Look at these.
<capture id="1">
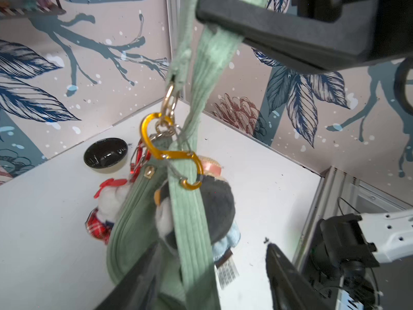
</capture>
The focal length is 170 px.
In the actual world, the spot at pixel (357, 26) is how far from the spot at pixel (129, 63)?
Straight line: 76.0 cm.
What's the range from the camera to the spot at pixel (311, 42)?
Maybe 7.3 cm.
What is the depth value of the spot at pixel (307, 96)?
Looks like 52.8 cm.
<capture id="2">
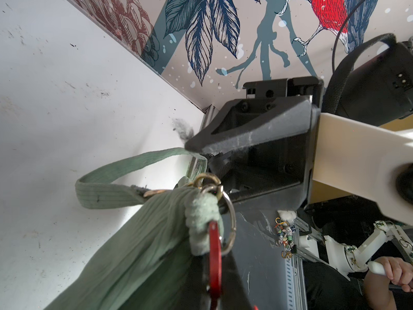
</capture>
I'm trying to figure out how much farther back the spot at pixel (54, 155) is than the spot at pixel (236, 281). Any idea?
About 27.8 cm further away.
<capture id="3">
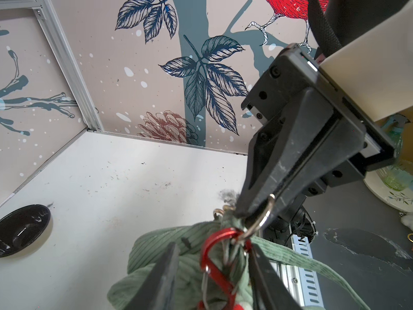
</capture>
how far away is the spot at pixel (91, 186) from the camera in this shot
It's roughly 56.6 cm from the lens.
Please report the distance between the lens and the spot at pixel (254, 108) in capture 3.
15.4 cm.
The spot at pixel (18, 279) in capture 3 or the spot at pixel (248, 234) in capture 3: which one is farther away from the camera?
the spot at pixel (18, 279) in capture 3
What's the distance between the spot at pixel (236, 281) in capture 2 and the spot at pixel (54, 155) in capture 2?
Around 41.1 cm.
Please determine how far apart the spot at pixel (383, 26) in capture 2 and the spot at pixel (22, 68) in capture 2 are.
Estimated: 84.4 cm.
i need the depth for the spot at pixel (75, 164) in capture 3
63.3 cm, roughly.
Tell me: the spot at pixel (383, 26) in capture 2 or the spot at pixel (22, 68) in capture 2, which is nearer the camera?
Going with the spot at pixel (22, 68) in capture 2.
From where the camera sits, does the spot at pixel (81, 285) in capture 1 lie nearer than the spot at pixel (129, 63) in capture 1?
yes
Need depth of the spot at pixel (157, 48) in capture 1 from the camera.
Roughly 73.8 cm.
